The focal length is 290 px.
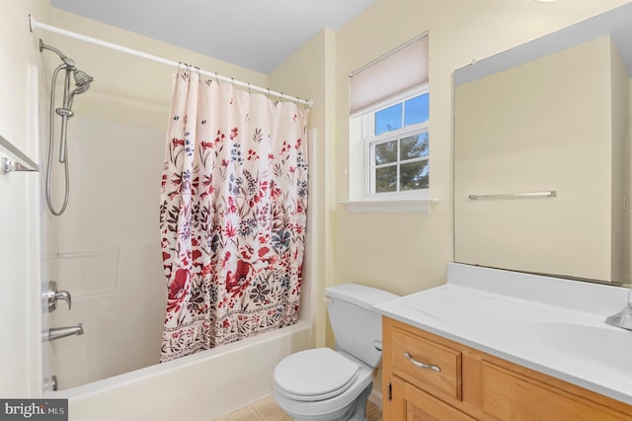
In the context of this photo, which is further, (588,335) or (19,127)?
(19,127)

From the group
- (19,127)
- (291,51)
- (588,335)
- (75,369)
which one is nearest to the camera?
(588,335)

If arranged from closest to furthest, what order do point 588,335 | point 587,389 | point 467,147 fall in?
point 587,389
point 588,335
point 467,147

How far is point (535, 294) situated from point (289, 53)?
227cm

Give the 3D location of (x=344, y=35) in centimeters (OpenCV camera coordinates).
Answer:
(20, -122, 200)

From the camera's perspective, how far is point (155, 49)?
216 centimetres

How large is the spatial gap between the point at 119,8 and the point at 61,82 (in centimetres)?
61

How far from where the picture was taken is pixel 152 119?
7.07 ft

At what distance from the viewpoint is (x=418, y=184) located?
1660 millimetres

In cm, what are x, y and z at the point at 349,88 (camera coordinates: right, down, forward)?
(23, -84, 197)

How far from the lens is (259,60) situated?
2426 mm

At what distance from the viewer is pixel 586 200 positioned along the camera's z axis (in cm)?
103

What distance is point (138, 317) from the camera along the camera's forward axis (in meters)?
2.06

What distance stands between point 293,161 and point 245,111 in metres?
0.46

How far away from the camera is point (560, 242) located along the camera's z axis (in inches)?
43.0

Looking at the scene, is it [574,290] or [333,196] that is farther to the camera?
[333,196]

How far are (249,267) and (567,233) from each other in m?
1.62

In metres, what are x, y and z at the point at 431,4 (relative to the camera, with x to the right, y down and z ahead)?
(0.60, -1.07, 1.50)

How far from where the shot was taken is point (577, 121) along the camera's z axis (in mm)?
1056

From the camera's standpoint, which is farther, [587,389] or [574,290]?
[574,290]

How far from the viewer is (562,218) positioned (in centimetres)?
109

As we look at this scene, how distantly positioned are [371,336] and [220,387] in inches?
37.6

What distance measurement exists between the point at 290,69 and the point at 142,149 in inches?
51.4
